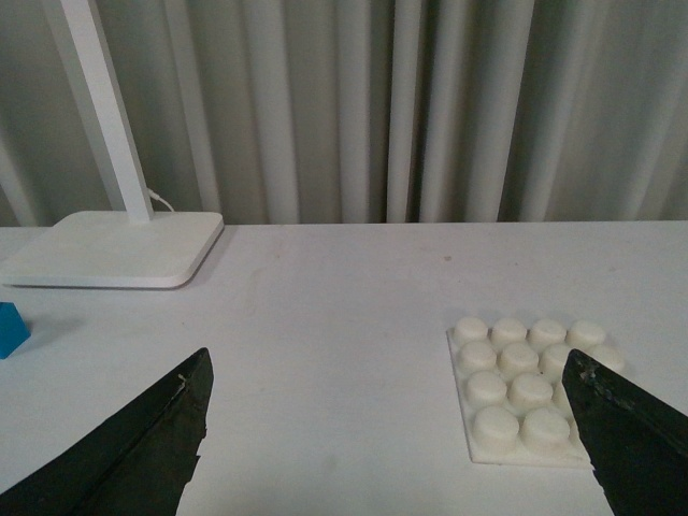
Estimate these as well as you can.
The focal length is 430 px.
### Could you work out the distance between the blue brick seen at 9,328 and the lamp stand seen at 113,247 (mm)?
approximately 148 mm

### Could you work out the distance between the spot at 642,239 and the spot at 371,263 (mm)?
approximately 340 mm

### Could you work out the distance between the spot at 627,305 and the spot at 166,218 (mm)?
approximately 526 mm

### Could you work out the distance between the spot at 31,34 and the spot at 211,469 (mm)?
approximately 560 mm

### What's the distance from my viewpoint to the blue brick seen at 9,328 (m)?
approximately 0.355 m

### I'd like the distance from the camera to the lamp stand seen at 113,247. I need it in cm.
approximately 48.3 cm

